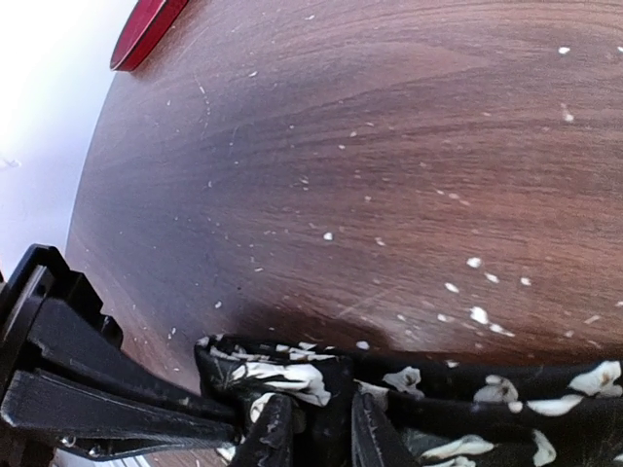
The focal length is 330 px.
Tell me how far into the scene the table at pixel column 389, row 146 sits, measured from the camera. about 11.4 cm
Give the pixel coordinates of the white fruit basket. This image doesn't seem to have a white fruit basket in it.
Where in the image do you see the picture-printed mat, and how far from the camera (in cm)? I can't spot any picture-printed mat.
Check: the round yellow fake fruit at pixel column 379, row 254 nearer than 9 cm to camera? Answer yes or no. I can't tell, because I don't see any round yellow fake fruit.
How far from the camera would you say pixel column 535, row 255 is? about 7.8 cm
